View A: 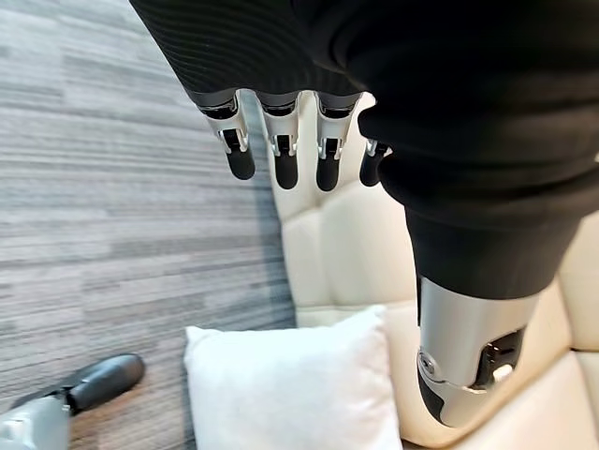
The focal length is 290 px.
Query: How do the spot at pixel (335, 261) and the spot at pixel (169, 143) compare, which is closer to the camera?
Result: The spot at pixel (335, 261).
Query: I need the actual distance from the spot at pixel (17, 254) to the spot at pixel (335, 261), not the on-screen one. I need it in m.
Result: 0.540 meters.
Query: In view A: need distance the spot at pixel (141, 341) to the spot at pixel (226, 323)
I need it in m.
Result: 0.163 meters.
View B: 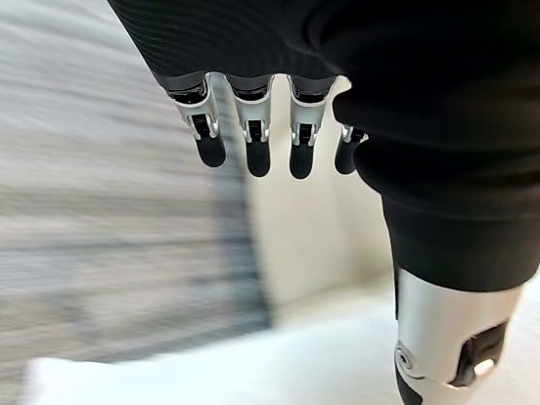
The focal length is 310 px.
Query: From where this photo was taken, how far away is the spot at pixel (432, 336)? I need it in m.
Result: 0.060 meters.
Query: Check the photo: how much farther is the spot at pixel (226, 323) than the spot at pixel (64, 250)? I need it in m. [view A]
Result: 0.118 meters.
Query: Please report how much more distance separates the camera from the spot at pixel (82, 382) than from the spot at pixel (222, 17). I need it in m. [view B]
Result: 0.170 meters.
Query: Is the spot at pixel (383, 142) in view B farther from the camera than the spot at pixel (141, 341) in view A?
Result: No.
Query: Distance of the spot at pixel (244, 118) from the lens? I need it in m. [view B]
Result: 0.173 meters.
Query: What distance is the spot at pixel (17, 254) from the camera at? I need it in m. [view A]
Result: 0.491 meters.
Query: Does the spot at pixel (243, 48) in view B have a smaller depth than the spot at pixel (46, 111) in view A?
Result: Yes.
